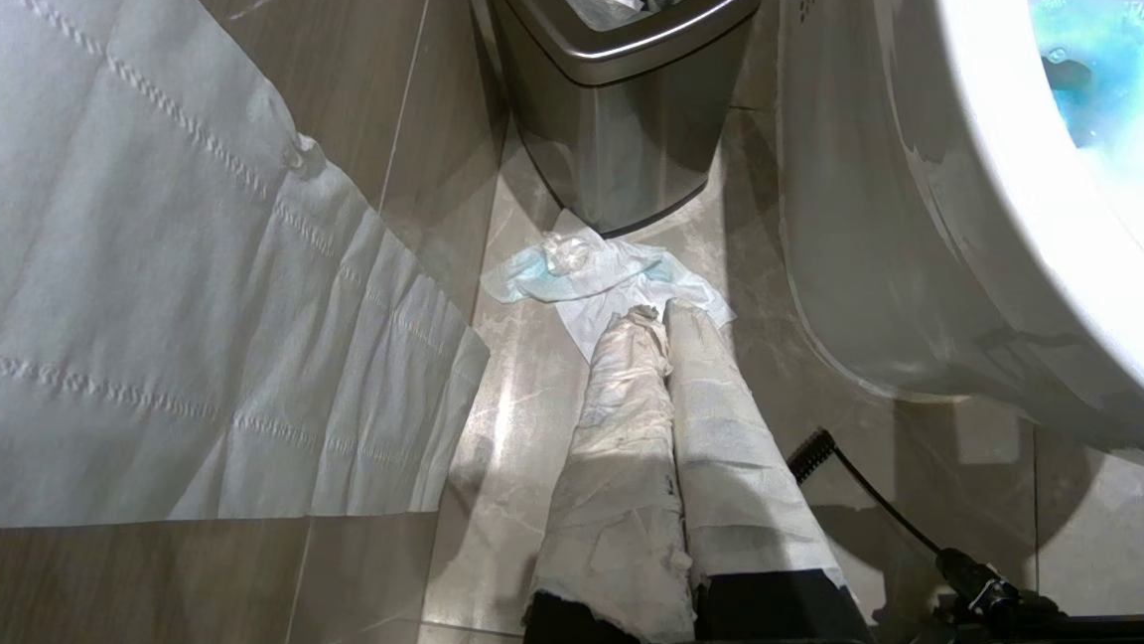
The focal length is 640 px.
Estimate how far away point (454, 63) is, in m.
0.590
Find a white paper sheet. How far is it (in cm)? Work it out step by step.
Position in the image: (222, 356)
Opposite edges: (223, 33), (223, 516)
Size in pixels = 516 - 33 = 483 px
Real size: about 12.2 cm
Distance from the camera = focal length * real size / size in pixels = 640 * 12.2 / 483 = 16.2 cm
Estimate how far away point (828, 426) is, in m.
0.724
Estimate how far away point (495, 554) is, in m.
0.676
